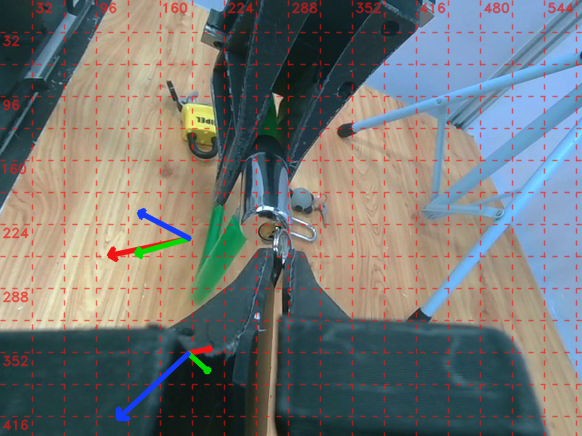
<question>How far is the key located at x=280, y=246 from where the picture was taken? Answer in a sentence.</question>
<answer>The depth is 15.2 centimetres.</answer>
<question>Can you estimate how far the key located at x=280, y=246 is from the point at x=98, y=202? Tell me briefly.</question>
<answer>Around 25.5 centimetres.</answer>
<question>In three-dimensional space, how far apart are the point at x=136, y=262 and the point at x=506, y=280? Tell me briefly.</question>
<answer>Looks like 52.3 centimetres.</answer>
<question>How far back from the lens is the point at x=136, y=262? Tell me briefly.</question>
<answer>About 33.0 centimetres from the camera.</answer>
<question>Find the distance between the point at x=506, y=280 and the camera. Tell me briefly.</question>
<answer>Depth: 58.4 centimetres.</answer>
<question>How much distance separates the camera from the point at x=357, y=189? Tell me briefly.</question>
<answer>Estimated at 53.3 centimetres.</answer>
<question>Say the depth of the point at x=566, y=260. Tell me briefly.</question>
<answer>Maybe 60.1 centimetres.</answer>
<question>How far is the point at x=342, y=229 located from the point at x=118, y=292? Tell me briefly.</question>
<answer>About 26.3 centimetres.</answer>
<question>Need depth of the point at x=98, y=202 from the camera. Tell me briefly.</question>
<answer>Around 34.3 centimetres.</answer>
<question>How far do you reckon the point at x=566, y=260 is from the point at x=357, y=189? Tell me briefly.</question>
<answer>Close to 35.9 centimetres.</answer>
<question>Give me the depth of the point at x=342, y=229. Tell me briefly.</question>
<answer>Somewhere near 47.5 centimetres.</answer>
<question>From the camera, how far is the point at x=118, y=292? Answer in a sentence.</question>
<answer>I'd estimate 31.0 centimetres.</answer>
